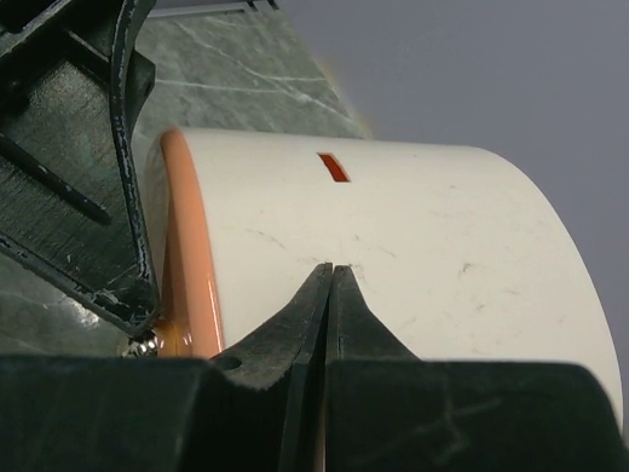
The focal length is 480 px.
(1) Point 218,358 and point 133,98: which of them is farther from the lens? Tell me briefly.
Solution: Point 133,98, I'd say.
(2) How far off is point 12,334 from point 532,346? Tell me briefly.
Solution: They're about 13.4in apart.
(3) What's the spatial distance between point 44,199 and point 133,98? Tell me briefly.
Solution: Just about 3.0in.
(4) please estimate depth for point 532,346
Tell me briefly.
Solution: Estimated at 7.0in.
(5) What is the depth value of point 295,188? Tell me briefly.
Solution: That's 6.9in.
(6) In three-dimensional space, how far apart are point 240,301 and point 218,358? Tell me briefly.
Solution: It's about 2.4in.
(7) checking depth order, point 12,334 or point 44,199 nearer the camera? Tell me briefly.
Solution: That would be point 44,199.
